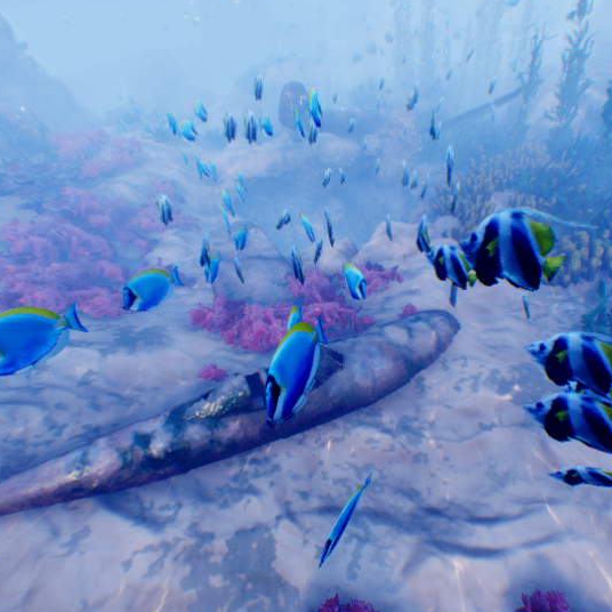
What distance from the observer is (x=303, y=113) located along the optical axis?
1674cm

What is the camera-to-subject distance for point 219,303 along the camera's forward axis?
8.24 m

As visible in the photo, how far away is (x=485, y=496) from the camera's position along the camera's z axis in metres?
4.88

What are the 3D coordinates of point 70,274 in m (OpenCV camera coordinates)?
(-6.18, -0.81, 9.72)

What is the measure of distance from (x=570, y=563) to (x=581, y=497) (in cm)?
90

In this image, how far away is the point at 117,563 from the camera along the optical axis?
4.03 meters

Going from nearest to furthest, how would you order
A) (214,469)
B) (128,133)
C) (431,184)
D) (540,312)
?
1. (214,469)
2. (540,312)
3. (431,184)
4. (128,133)

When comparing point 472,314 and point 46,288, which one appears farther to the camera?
point 46,288

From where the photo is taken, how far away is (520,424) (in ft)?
18.5

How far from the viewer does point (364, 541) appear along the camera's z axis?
4.46 metres

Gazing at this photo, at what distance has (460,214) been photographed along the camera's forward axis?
32.7ft

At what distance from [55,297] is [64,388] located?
3.24 metres

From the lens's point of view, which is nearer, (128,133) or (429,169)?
(429,169)

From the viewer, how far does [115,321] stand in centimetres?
839

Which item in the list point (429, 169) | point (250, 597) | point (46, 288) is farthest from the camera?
point (429, 169)

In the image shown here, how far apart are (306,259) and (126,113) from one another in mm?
19144

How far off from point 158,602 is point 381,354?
4.52 meters

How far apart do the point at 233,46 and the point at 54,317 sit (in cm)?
6002

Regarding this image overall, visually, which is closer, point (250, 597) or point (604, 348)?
point (604, 348)

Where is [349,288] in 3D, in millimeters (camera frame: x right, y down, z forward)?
(570, -223, 4701)

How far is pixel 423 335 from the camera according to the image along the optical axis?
22.9ft

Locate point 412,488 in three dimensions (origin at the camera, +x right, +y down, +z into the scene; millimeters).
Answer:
(1505, 2564, 5055)

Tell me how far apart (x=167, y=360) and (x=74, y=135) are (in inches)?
651
